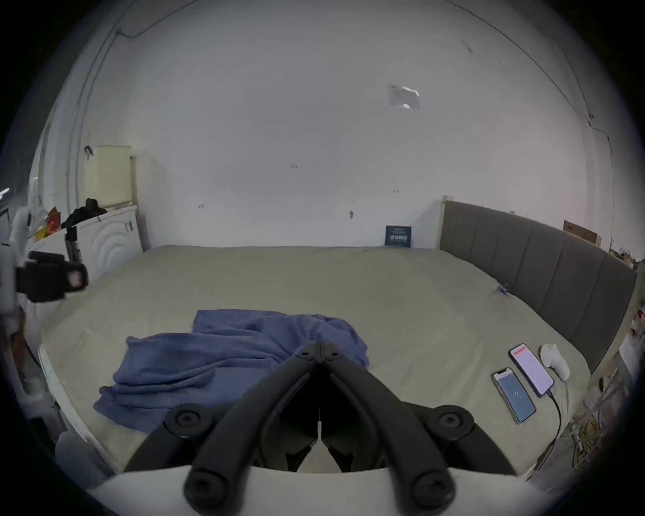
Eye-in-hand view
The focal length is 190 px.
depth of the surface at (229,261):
84.8 centimetres
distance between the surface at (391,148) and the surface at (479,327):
102.1 centimetres
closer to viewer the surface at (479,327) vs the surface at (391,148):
the surface at (479,327)
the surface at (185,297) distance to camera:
52.1 centimetres
